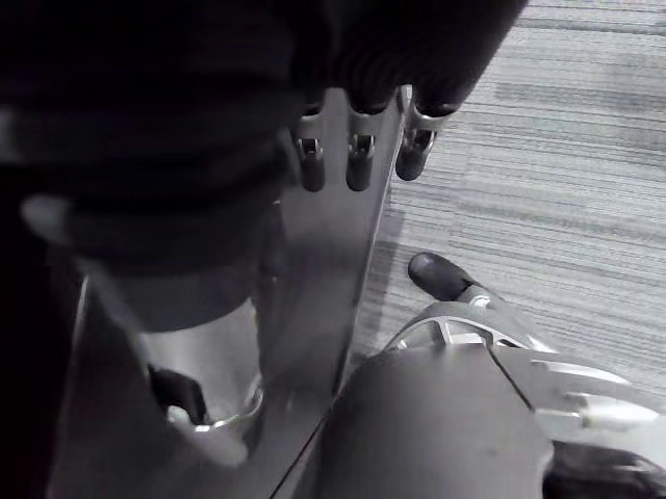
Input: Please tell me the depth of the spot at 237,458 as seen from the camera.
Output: approx. 7.1 cm
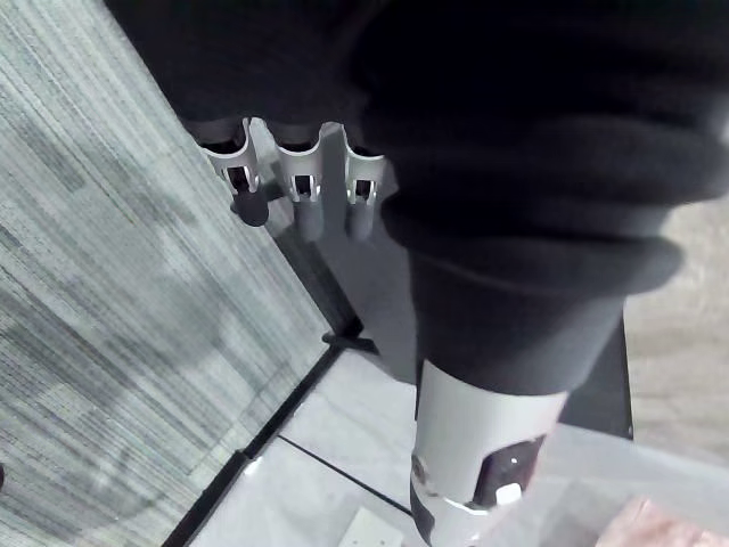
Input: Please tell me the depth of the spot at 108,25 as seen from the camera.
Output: approx. 56.5 cm
